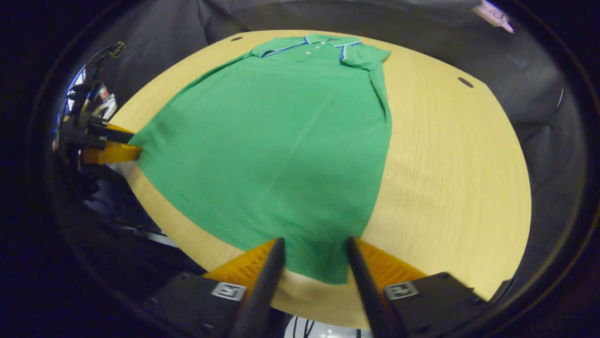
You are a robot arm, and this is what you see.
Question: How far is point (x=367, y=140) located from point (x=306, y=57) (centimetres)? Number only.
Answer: 28.0

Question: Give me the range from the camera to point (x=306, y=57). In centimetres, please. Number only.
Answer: 31.9

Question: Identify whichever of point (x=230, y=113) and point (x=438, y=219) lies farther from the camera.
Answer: point (x=230, y=113)

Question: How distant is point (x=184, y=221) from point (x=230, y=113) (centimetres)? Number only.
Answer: 17.3

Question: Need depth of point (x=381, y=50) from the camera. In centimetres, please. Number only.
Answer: 34.9

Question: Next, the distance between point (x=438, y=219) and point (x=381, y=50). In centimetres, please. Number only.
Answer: 49.5

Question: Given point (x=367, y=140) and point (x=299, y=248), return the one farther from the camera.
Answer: point (x=367, y=140)

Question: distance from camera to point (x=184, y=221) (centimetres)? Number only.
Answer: 15.6

